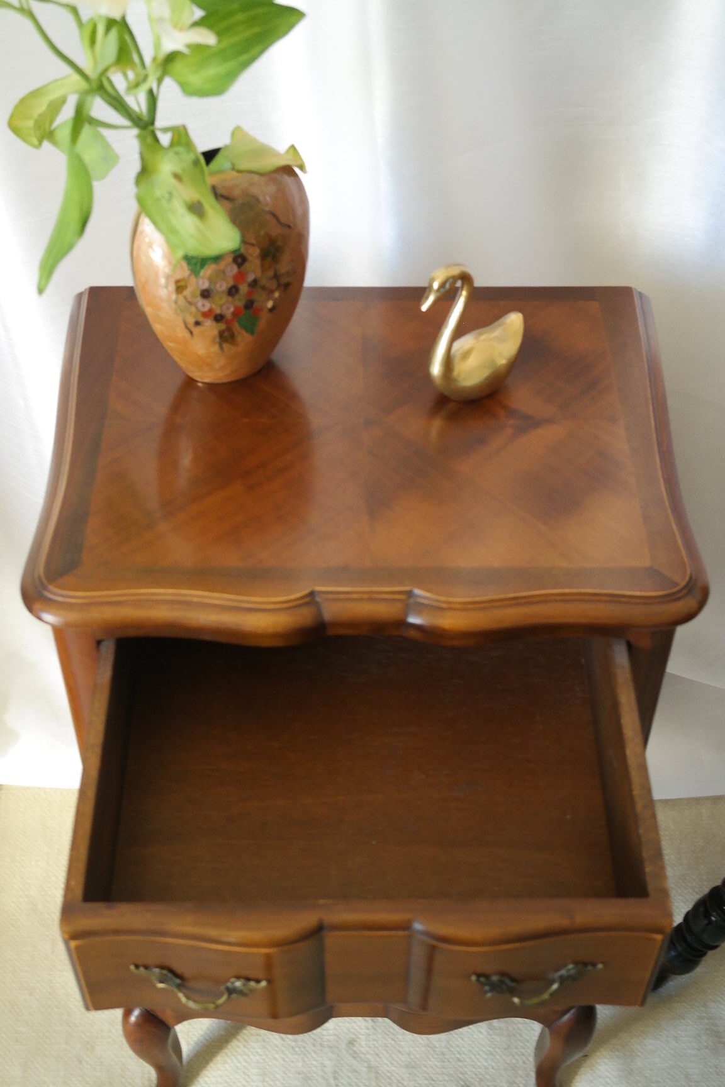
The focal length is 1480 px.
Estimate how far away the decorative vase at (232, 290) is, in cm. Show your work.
Endpoints: (221, 172), (221, 382)
Real size ≈ 14.2 cm
Size in pixels = 382 - 172 = 210 px
Depth = focal length · real size / size in pixels = 1480 · 14.2 / 210 = 100.1 cm
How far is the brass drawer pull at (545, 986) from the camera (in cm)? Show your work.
Endpoints: (471, 981), (603, 966)
Real size ≈ 7.6 cm
Size in pixels = √((603 - 471)² + (981 - 966)²) = 133 px
Depth = focal length · real size / size in pixels = 1480 · 7.6 / 133 = 84.6 cm
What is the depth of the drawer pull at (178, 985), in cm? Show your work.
Endpoints: (130, 968), (267, 984)
Real size ≈ 7.9 cm
Size in pixels = √((267 - 130)² + (984 - 968)²) = 138 px
Depth = focal length · real size / size in pixels = 1480 · 7.9 / 138 = 84.7 cm
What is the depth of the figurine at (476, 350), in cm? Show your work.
Endpoints: (463, 266), (463, 401)
Real size ≈ 9.2 cm
Size in pixels = 401 - 266 = 135 px
Depth = focal length · real size / size in pixels = 1480 · 9.2 / 135 = 100.9 cm
